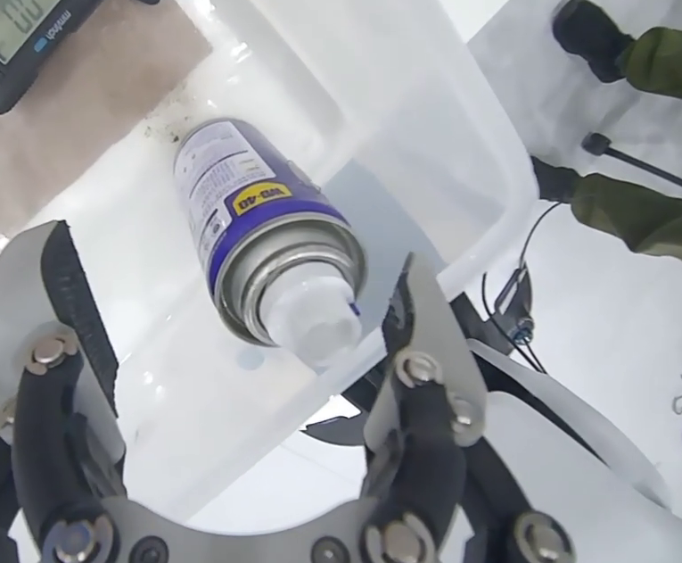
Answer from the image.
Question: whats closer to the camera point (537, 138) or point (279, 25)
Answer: point (279, 25)

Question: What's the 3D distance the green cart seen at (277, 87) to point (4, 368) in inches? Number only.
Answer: green cart not found

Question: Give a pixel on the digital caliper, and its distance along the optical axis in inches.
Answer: (6, 4), 4.3 in

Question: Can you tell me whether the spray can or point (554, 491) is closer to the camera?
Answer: spray can

